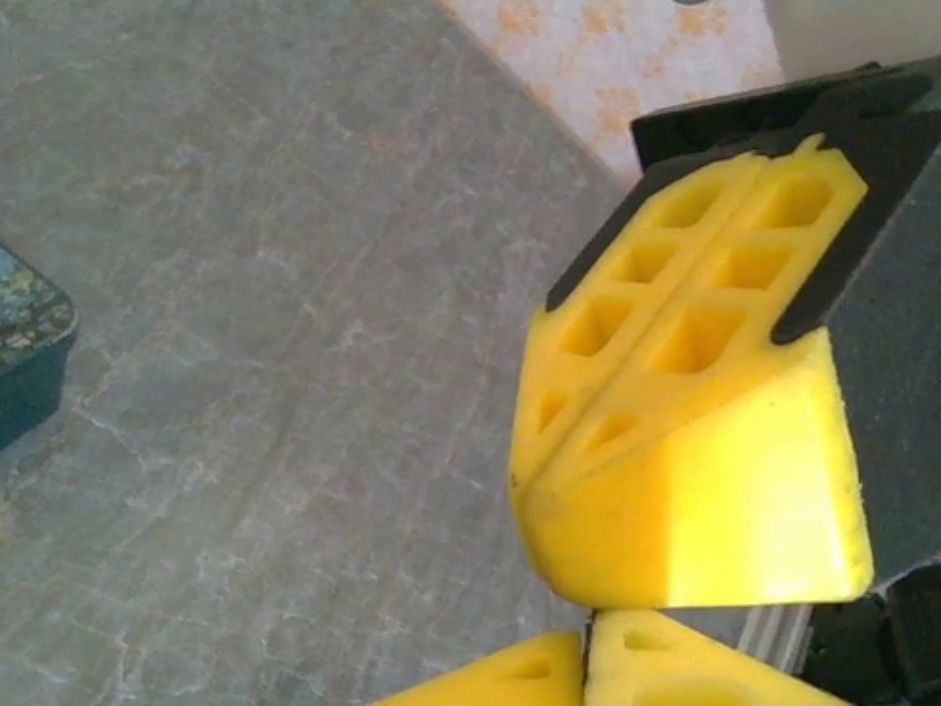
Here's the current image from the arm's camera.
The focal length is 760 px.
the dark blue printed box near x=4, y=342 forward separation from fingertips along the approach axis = 19.2 centimeters.
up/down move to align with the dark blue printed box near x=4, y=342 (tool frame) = Down by 4.6 centimeters.
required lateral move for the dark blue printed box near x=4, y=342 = Left.
